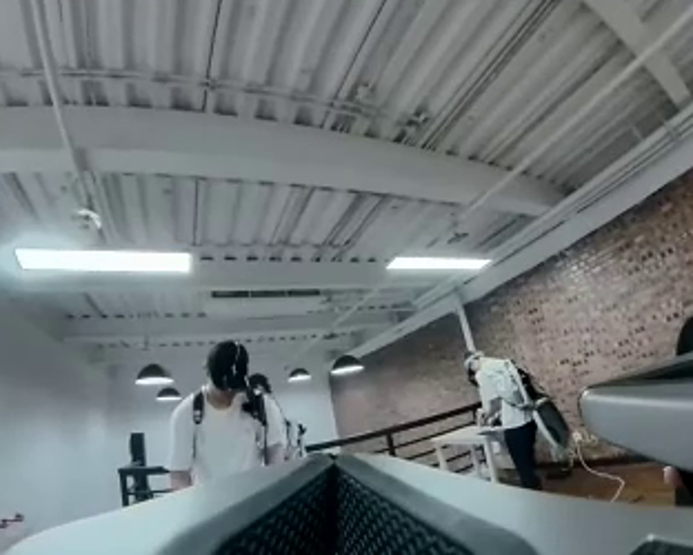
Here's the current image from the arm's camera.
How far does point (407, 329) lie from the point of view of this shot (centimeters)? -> Around 585 centimeters.
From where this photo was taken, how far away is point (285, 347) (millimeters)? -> Around 6013 millimeters.
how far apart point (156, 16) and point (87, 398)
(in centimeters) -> Around 563 centimeters.
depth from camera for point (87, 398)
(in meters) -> Around 4.43 meters.
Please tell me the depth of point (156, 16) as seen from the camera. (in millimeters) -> Around 1204 millimeters.
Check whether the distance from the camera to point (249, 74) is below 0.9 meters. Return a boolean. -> False
